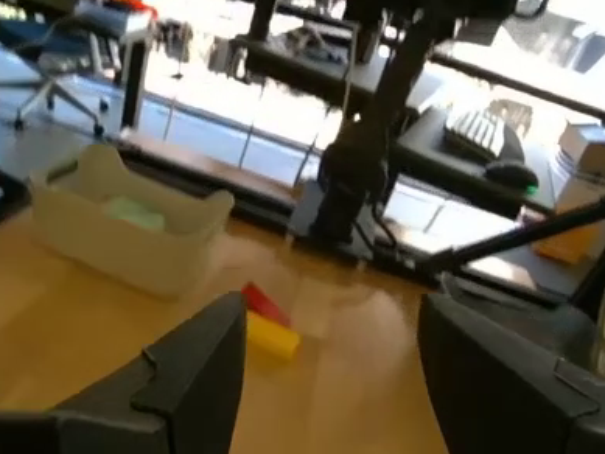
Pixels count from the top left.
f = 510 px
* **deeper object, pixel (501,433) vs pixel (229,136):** Pixel (229,136)
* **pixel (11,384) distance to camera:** 39.1 cm
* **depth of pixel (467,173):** 104.6 cm
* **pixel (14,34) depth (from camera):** 259.1 cm
